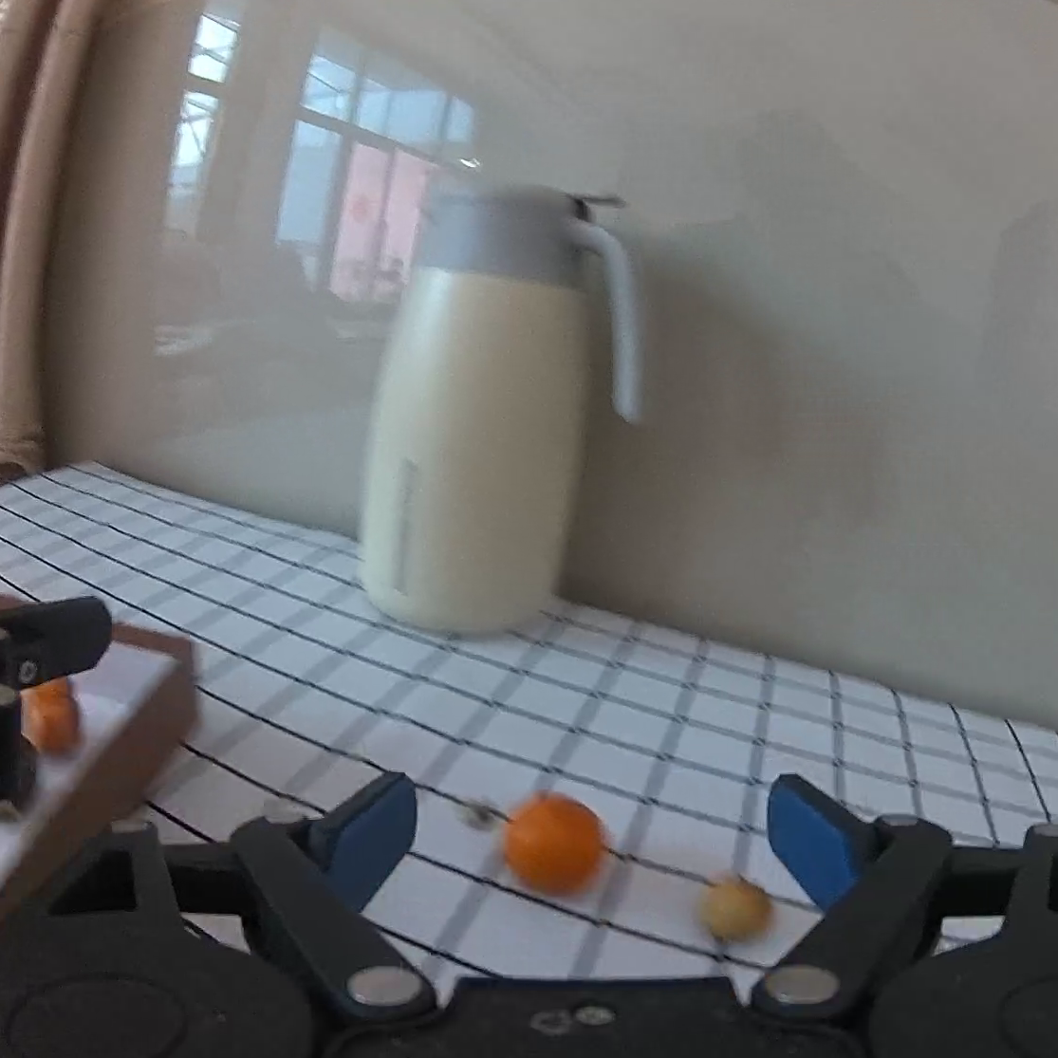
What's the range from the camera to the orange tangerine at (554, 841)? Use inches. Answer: Roughly 10 in from the viewpoint.
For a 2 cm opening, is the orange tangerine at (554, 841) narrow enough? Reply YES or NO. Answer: NO.
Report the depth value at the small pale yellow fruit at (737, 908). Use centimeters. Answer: About 24 cm.
